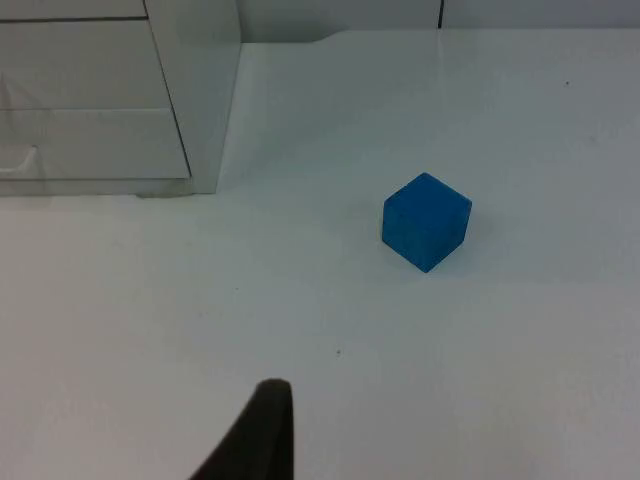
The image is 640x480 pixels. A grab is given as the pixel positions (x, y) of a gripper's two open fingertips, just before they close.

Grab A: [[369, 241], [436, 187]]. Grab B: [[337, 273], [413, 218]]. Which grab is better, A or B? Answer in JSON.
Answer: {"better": "A", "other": "finger_hits_object"}

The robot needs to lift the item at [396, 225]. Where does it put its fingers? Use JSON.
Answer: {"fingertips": [[375, 212], [452, 264]]}

